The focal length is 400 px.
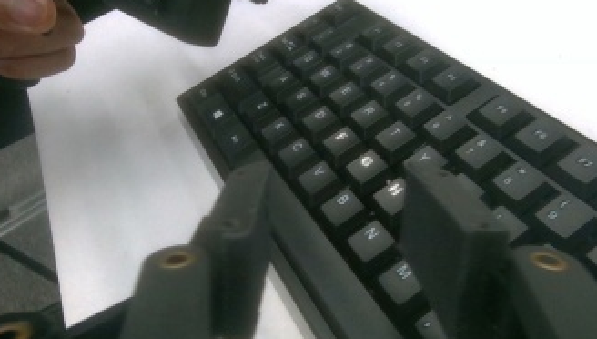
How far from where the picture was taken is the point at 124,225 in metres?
0.208

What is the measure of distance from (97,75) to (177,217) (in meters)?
0.169

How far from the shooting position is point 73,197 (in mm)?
229

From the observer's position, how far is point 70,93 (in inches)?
11.70

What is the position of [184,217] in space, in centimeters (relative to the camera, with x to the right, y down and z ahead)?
(-5.7, 2.4, 20.1)

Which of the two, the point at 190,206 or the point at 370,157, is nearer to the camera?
the point at 370,157

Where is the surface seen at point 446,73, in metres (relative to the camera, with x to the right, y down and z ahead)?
(0.070, -0.045, 0.185)

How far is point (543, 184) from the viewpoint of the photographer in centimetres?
14.2

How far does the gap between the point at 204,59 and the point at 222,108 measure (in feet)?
0.274

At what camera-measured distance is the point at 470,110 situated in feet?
0.572

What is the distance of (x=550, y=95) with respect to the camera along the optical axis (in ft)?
0.630

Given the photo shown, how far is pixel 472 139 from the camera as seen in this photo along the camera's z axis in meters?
0.163

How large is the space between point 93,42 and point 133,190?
188mm

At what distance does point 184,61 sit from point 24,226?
1.085m

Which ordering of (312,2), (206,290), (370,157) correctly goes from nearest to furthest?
(206,290) → (370,157) → (312,2)

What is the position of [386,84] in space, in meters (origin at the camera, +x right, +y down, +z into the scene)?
(0.043, -0.041, 0.192)

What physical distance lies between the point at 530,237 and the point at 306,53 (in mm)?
146

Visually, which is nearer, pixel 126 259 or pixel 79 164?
pixel 126 259

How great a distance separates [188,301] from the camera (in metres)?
0.059

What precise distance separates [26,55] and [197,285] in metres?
0.193

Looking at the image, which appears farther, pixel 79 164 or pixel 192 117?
pixel 79 164

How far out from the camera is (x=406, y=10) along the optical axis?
0.859 ft

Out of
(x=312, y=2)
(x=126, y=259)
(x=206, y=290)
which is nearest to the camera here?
(x=206, y=290)
